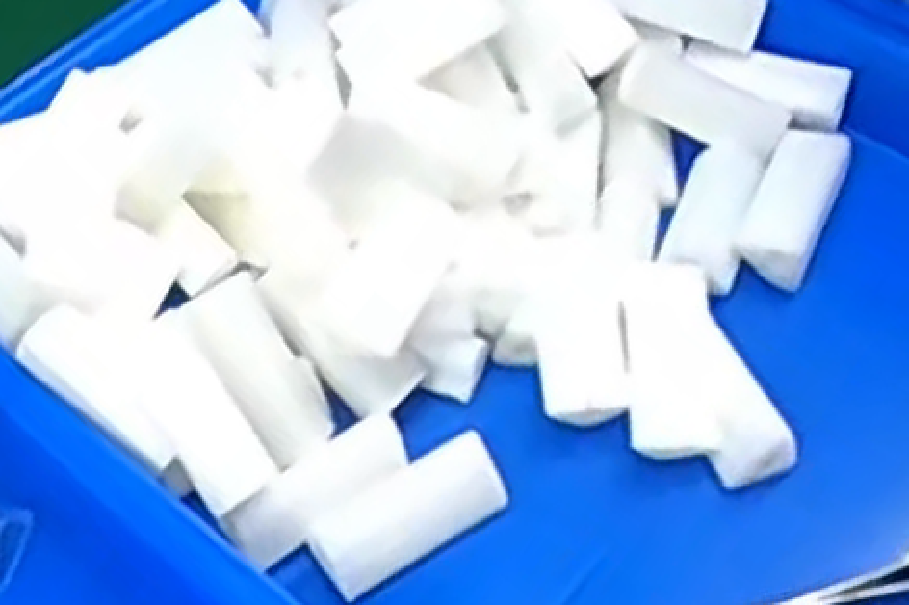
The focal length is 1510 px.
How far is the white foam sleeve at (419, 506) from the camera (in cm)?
35.2
